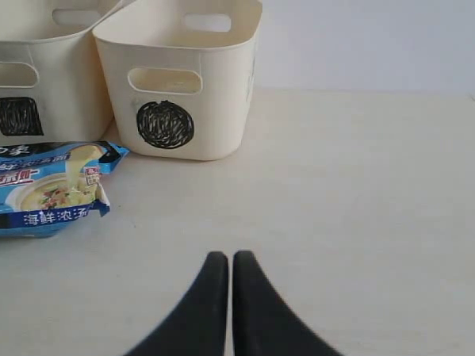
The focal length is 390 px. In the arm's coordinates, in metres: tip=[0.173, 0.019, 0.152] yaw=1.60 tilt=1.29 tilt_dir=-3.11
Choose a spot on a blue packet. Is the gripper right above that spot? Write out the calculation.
Blue packet: at (43, 191)
Going straight down, the gripper lands: below the image
Gap right in the image ≈ -0.166 m
Gap up in the image ≈ 0.194 m
Image right, in the arm's axes = (cos(yaw), sin(yaw)) = (cos(1.60), sin(1.60)) = (-0.029, 1.000)
Image up, in the arm's axes = (-sin(yaw), cos(yaw)) = (-1.000, -0.029)
Move = gap right · image right + gap up · image up = -0.166 · (-0.029, 1.000) + 0.194 · (-1.000, -0.029) = (-0.189, -0.172) m
New position = tip + move = (0.173, 0.019) + (-0.189, -0.172) = (-0.016, -0.153) m
Distance to move = √((-0.189)² + (-0.172)²) = 0.256 m
Lined up (within 0.02 m)? 0.256 ≥ 0.02, so no
